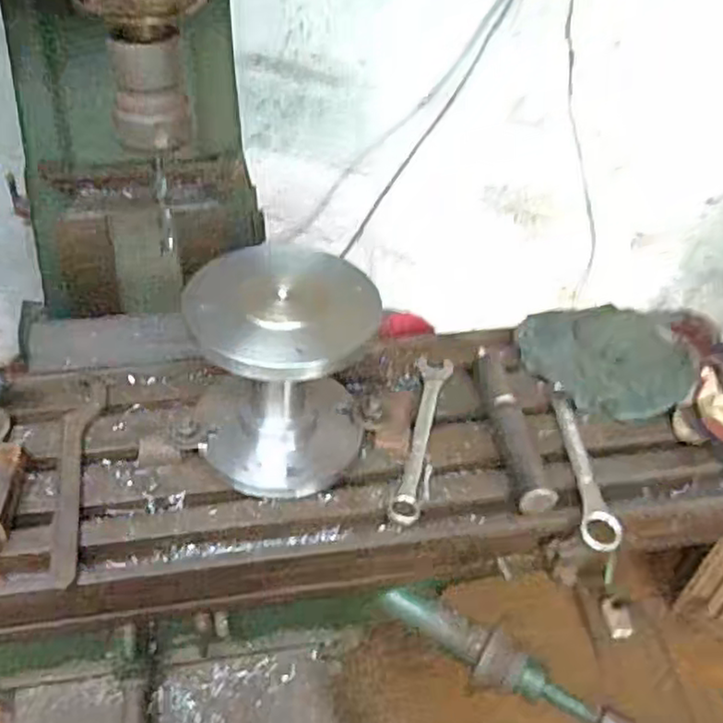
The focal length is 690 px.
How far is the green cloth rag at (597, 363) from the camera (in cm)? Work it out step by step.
Edges: (516, 342), (699, 377)
Physical size across the view ≈ 19.9 cm
Size in pixels = √((699 - 516)² + (377 - 342)²) = 186 px
Depth = focal length · physical size / size in pixels = 690 · 19.9 / 186 = 73.8 cm
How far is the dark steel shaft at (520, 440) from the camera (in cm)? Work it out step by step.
Edges: (483, 348), (542, 513)
Physical size across the view ≈ 16.9 cm
Size in pixels = √((542 - 483)² + (513 - 348)²) = 175 px
Depth = focal length · physical size / size in pixels = 690 · 16.9 / 175 = 66.6 cm
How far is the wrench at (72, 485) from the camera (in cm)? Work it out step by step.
Edges: (90, 381), (55, 587)
Physical size across the view ≈ 19.4 cm
Size in pixels = √((90 - 55)² + (587 - 381)²) = 209 px
Depth = focal length · physical size / size in pixels = 690 · 19.4 / 209 = 64.0 cm
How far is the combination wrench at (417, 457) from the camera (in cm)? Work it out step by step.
Edges: (436, 365), (403, 526)
Physical size across the view ≈ 16.2 cm
Size in pixels = √((436 - 403)² + (526 - 365)²) = 164 px
Depth = focal length · physical size / size in pixels = 690 · 16.2 / 164 = 68.2 cm
